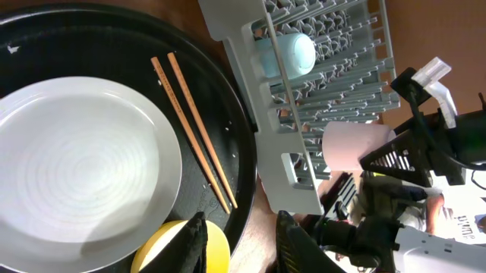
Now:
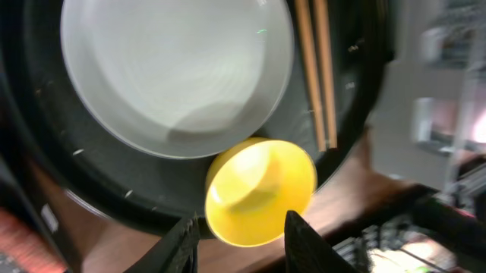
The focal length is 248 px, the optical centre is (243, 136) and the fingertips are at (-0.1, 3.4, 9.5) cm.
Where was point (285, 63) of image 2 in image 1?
[177, 156]
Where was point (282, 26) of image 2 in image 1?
[168, 131]
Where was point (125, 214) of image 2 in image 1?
out of view
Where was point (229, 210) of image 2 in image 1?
out of view
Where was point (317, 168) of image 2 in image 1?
[228, 233]
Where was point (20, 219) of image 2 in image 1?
out of view
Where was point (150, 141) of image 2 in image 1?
[64, 263]
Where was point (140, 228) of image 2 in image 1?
out of view
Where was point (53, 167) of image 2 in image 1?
out of view
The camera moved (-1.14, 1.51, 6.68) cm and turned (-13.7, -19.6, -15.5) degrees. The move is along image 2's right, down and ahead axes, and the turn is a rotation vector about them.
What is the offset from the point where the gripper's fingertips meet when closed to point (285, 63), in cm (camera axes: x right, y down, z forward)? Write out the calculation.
Match in image 1: (177, 156)
Lens distortion: small
Without the rotation = (177, 156) rotated by (13.7, 19.6, 15.5) degrees = (268, 90)
Parallax in y = 90 - 63 = 27 px
Pixels from centre = 90 - 136 = -46 px
Depth = (focal length * move down - pixels from centre * move ahead) / parallax = (248 * 1.51 - (-46) * 6.68) / 27 = (374.48 - (-307.28)) / 27 = 681.76 / 27 = 25.3 cm
Right of the camera = (x - centre x) * depth / focal length = (285 - 243) * 25.3 / 248 = 4.3 cm
Down from the camera = (y - centre y) * depth / focal length = (63 - 136) * 25.3 / 248 = -7.4 cm
Offset = (right, down, depth) - fingertips = (4.3, -7.4, 25.3) - (-0.1, 3.4, 9.5) = (4.4, -10.8, 15.8) cm
Is that point where the fingertips would close? no
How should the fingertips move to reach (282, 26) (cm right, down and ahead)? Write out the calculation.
Match in image 1: (168, 131)
Lens distortion: small
Without the rotation = (168, 131) rotated by (13.7, 19.6, 15.5) degrees = (265, 63)
Parallax in y = 63 - 26 = 37 px
Pixels from centre = 63 - 136 = -73 px
Depth = (focal length * move down - pixels from centre * move ahead) / parallax = (248 * 1.51 - (-73) * 6.68) / 37 = (374.48 - (-487.64)) / 37 = 862.12 / 37 = 23.3 cm
Right of the camera = (x - centre x) * depth / focal length = (282 - 243) * 23.3 / 248 = 3.7 cm
Down from the camera = (y - centre y) * depth / focal length = (26 - 136) * 23.3 / 248 = -10.3 cm
Offset = (right, down, depth) - fingertips = (3.7, -10.3, 23.3) - (-0.1, 3.4, 9.5) = (3.8, -13.7, 13.8) cm
Is that point where the fingertips would close? no
